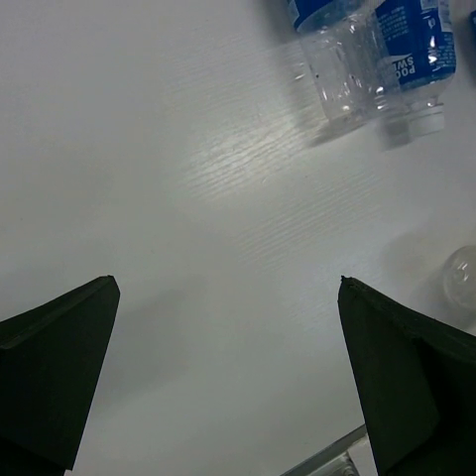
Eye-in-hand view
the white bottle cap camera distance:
34 cm
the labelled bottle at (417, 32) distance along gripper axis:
24 cm
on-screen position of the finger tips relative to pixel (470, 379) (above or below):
Above
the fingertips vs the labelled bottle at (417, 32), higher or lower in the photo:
Lower
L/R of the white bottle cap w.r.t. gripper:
Right
